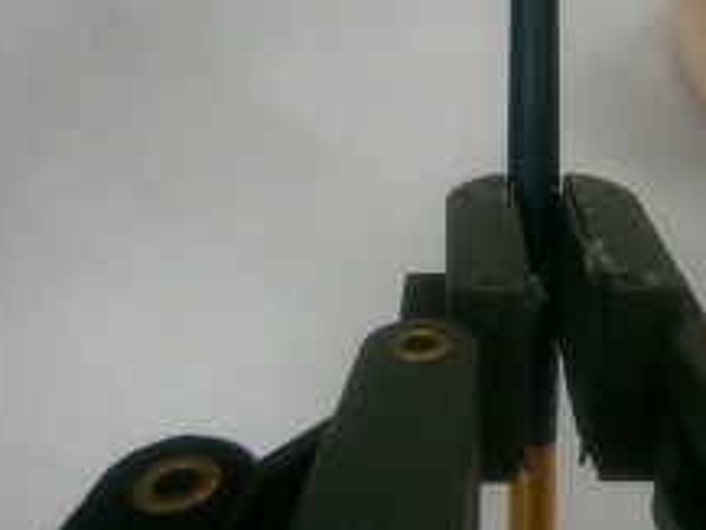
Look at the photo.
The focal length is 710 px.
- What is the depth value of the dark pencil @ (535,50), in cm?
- 8.7cm
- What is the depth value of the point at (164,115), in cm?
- 25.5cm
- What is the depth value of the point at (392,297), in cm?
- 20.0cm
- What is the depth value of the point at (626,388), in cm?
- 7.5cm
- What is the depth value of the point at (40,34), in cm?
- 29.0cm
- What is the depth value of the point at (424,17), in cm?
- 24.6cm
